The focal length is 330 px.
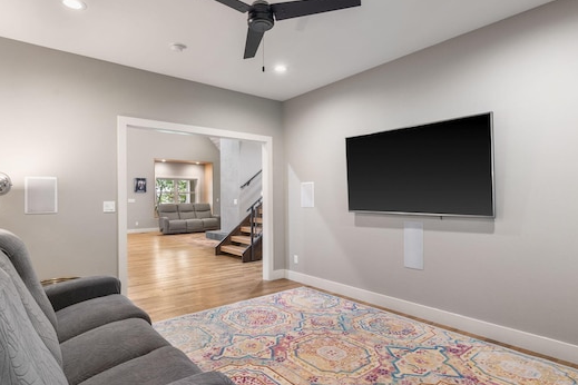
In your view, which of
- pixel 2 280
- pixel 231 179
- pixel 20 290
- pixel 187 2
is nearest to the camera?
pixel 2 280

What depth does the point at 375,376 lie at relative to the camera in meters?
2.45

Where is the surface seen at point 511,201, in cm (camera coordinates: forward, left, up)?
(299, -196, -8)

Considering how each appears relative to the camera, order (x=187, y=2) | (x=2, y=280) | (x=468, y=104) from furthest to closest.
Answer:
1. (x=468, y=104)
2. (x=187, y=2)
3. (x=2, y=280)

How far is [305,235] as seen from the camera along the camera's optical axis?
16.5ft

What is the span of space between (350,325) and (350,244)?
47.1 inches

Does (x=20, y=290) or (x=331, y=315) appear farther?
(x=331, y=315)

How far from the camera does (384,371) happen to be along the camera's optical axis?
253cm

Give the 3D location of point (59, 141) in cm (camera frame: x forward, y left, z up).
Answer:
(346, 240, 53)

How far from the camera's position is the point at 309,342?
9.94 feet

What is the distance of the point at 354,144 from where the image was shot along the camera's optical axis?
13.9 ft

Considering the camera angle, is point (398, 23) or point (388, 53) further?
point (388, 53)

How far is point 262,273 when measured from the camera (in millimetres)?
5718

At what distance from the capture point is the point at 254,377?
2431 millimetres

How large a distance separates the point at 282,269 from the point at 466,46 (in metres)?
3.82

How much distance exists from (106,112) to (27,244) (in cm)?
159

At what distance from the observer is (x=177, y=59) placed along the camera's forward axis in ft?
12.3

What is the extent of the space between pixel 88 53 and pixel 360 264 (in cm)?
396

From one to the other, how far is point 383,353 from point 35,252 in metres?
3.46

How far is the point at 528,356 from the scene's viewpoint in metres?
2.77

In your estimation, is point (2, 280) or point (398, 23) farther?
point (398, 23)

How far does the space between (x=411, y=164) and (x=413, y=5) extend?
154 centimetres

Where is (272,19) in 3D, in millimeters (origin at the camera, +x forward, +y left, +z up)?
(2272, 115, 1170)
